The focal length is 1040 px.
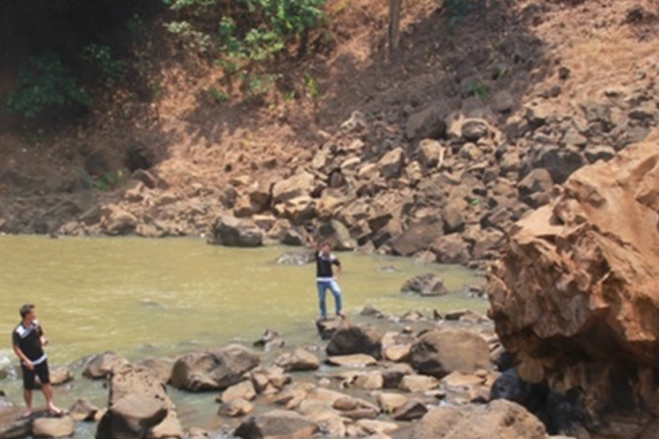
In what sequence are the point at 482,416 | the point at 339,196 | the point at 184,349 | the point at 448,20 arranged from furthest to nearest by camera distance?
the point at 448,20 > the point at 339,196 > the point at 184,349 > the point at 482,416

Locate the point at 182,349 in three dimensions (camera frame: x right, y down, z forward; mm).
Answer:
(-2258, 1999, 15925)

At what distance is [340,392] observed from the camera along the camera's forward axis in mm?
13524

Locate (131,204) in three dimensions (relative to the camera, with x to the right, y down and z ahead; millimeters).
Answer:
(-5689, -422, 29958)

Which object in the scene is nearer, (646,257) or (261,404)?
(646,257)

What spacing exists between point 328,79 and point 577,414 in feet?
76.7

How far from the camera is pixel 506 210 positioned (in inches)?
945

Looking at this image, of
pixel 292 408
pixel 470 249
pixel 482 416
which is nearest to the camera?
pixel 482 416

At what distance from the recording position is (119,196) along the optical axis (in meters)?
30.4

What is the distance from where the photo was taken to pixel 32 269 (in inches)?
924

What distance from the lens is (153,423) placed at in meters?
11.8

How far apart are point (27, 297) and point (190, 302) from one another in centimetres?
325

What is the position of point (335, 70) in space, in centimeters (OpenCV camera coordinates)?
(19, -481, 3400)

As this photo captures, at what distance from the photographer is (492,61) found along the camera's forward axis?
99.8ft

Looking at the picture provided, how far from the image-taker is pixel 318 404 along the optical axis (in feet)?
42.1

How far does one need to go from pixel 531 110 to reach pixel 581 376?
52.7 feet

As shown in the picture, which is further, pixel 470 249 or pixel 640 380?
pixel 470 249

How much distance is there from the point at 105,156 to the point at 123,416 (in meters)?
21.5

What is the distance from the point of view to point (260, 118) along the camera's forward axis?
32938 mm

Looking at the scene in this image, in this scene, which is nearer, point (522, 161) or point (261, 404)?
point (261, 404)

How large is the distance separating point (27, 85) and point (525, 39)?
1525cm

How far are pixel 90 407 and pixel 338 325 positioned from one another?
491cm

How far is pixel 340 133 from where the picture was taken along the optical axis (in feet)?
101
